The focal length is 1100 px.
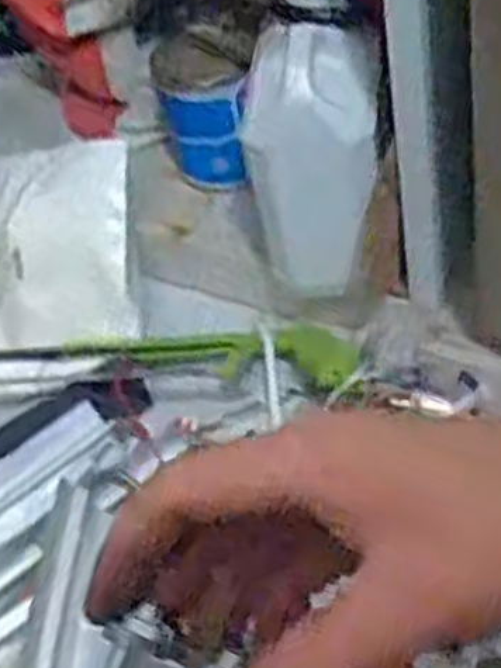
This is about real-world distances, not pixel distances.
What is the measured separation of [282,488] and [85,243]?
2.558ft

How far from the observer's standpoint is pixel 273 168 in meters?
0.893

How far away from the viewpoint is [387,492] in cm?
28.8

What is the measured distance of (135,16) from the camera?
1.076 meters

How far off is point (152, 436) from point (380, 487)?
0.712 metres

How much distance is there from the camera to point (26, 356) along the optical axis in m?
1.064

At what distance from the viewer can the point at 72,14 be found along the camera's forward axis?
111.3cm

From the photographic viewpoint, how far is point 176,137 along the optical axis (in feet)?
3.583

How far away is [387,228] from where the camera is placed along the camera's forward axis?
91.2 cm

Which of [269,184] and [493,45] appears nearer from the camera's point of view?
[493,45]

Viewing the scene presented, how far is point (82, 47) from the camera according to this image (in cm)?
113.9

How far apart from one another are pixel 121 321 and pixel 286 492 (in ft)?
2.550

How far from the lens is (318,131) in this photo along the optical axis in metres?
0.858

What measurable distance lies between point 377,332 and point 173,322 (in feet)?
0.789

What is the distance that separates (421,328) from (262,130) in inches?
8.42

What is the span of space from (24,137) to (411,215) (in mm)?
561

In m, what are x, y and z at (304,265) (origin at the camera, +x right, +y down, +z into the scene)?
(0.048, -0.059, 0.953)

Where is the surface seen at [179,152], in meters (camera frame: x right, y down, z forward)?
(-0.067, -0.175, 1.101)

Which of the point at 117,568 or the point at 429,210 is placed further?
the point at 429,210

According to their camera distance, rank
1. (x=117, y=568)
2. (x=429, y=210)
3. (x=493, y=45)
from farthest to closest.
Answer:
1. (x=429, y=210)
2. (x=493, y=45)
3. (x=117, y=568)

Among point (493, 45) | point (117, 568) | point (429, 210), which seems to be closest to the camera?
point (117, 568)

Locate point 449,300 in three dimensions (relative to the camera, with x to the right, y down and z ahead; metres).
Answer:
(0.166, -0.028, 0.909)
